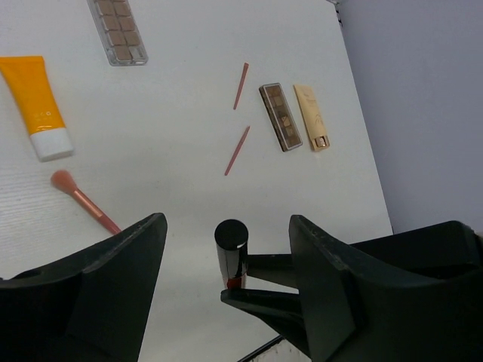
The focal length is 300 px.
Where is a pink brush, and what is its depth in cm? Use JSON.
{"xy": [83, 200], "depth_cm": 32.5}
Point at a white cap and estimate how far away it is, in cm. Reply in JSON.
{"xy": [53, 144], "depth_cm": 30.9}
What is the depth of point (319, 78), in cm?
67.2
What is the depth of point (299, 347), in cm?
17.2
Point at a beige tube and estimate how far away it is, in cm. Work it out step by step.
Location: (312, 117)
Endpoints: (302, 85), (322, 150)
Size in pixels = √((322 − 302)² + (150 − 85)²) = 68 px
Physical size ≈ 14.5 cm
Distance from the camera = focal length × physical size ÷ size in pixels = 300 × 14.5 ÷ 68 = 64.0 cm
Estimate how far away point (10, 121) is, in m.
0.30
